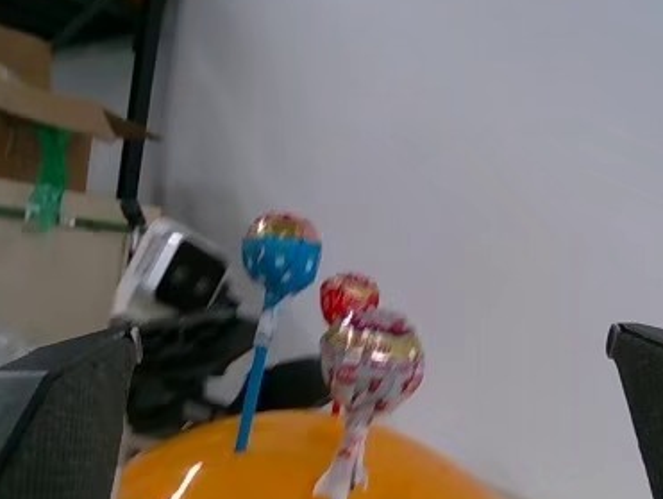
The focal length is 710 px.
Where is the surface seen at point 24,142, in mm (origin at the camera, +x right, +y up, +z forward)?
(-435, 150, 1017)

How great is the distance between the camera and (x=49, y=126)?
1010 millimetres

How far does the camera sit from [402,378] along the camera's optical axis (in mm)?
212

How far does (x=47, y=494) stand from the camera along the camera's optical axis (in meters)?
0.068

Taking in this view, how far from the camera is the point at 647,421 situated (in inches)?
3.51

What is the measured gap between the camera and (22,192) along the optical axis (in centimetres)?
95.9

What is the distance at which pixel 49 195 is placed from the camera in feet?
3.223

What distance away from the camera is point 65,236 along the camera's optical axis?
99.3 centimetres

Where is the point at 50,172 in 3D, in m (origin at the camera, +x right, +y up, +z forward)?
(-0.398, 0.108, 1.016)

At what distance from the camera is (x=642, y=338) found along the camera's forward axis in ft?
0.309

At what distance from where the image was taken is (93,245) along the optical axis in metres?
1.017
